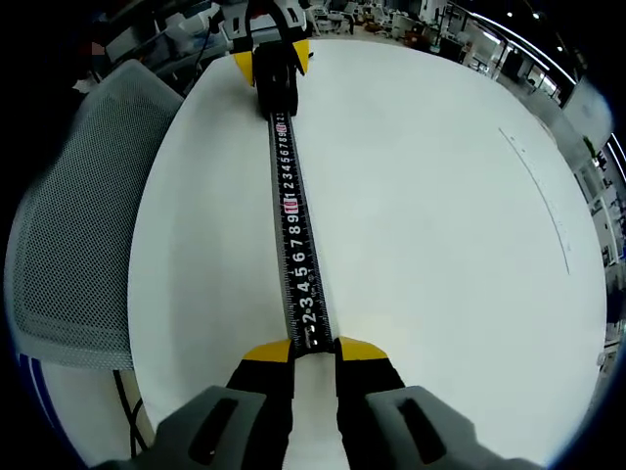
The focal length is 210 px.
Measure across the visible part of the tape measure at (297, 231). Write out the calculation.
True span ≈ 2.4 cm
Edges: (277, 236), (311, 229)
Span in the image = √((311 - 277)² + (236 - 229)²) = 35 px
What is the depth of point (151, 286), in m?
0.138
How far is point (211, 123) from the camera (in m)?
0.212
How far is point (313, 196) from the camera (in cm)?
16.5
